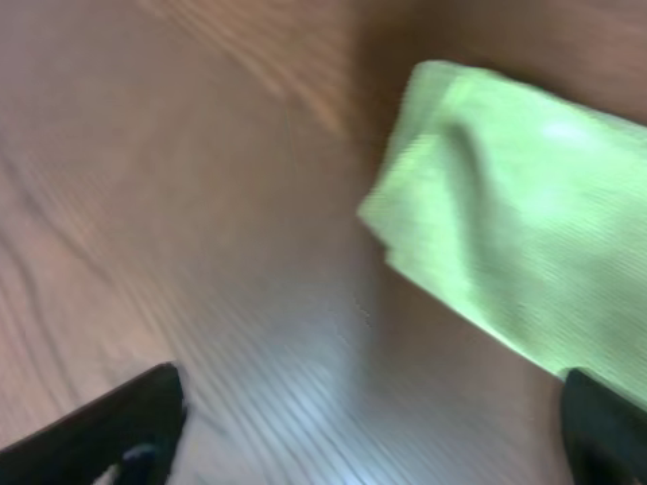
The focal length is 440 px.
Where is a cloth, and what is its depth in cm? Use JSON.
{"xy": [591, 231], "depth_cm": 18.9}
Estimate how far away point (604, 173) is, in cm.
18.2
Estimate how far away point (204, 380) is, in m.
0.267
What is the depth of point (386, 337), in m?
0.235
